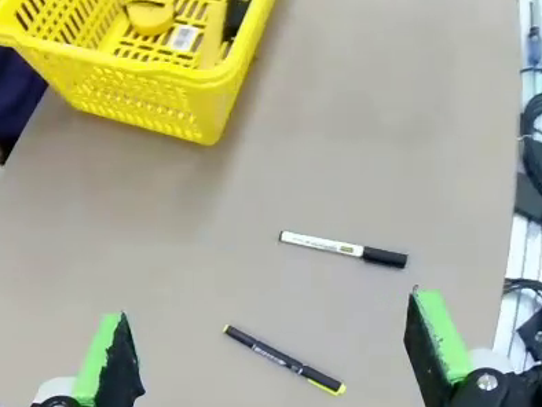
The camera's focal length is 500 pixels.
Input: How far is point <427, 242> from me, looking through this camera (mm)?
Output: 532 millimeters.
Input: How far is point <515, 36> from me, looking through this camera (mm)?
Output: 646 millimeters.
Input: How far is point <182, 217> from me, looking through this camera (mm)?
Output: 531 millimeters.
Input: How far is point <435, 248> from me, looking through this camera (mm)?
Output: 530 millimeters.
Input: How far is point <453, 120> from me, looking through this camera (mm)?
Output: 588 millimeters.
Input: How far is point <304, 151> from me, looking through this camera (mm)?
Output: 564 millimeters.
